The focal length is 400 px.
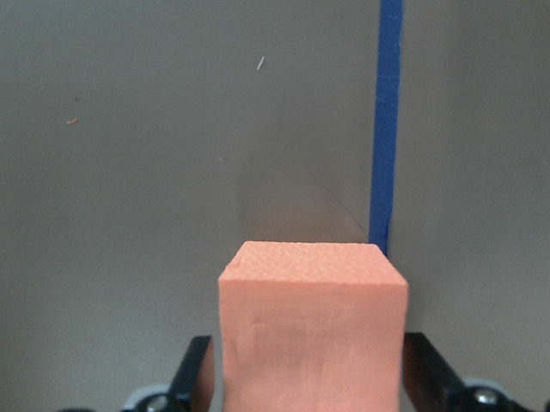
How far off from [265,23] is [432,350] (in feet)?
0.476

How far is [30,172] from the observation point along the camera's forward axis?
184 mm

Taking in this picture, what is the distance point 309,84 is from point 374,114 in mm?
31

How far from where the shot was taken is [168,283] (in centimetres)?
18.6

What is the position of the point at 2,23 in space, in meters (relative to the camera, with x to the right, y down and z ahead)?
(-0.123, -0.083, 0.177)

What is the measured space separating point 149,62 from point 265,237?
0.306 ft

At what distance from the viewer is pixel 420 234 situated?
0.178m

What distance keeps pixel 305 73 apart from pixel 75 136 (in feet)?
0.353

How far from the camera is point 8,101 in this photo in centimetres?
18.1

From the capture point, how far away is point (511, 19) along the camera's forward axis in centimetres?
16.7

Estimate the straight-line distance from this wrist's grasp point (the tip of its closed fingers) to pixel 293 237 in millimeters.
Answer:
49

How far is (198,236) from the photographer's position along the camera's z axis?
183mm

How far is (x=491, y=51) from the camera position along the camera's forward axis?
0.169m

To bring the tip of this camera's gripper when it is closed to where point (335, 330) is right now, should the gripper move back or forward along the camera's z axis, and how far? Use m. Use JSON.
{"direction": "back", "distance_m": 0.038}

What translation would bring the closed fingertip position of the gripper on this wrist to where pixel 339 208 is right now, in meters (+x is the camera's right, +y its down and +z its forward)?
(0.016, -0.057, 0.018)

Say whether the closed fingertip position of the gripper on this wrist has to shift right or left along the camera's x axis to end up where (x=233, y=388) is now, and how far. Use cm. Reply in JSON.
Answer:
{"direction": "left", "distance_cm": 2.6}

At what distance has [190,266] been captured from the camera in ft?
0.605

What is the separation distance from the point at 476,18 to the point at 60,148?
0.191m

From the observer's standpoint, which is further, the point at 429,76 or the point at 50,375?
the point at 50,375

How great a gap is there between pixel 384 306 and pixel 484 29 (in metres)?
0.128

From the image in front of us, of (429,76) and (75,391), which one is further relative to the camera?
(75,391)

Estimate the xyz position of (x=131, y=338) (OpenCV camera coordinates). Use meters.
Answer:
(-0.069, 0.062, 0.189)

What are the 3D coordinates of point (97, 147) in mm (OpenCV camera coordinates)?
(-81, -27, 181)

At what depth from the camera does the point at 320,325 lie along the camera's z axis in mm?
122
